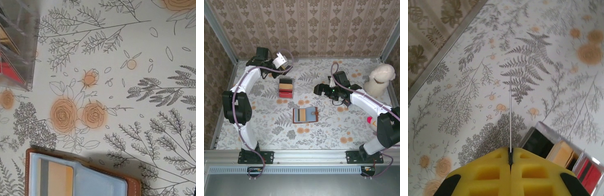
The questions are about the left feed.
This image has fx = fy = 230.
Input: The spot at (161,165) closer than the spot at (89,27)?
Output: yes
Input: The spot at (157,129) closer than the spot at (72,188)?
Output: yes
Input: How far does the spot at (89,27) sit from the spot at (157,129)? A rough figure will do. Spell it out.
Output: one hundred twenty-five millimetres
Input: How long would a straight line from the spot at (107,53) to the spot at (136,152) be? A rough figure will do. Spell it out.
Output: one hundred millimetres
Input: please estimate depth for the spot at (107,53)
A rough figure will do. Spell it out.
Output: two hundred thirty-eight millimetres
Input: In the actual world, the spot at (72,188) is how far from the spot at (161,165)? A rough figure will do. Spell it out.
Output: ninety-six millimetres
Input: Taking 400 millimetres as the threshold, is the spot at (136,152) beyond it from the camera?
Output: no
